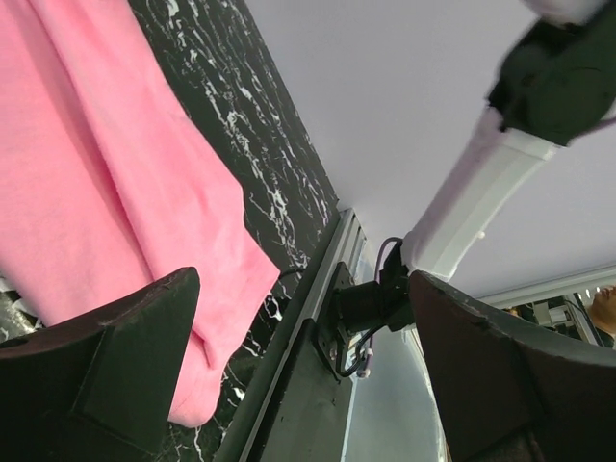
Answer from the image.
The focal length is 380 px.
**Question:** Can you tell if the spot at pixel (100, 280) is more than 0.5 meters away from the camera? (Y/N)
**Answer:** N.

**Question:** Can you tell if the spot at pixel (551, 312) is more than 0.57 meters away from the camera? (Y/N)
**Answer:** Y.

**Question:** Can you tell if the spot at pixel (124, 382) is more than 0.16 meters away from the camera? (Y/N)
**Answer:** N.

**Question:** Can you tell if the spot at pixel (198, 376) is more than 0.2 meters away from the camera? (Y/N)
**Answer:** Y.

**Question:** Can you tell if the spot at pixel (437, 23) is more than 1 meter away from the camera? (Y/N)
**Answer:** N.

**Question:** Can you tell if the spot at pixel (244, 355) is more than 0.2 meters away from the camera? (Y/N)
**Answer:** Y.

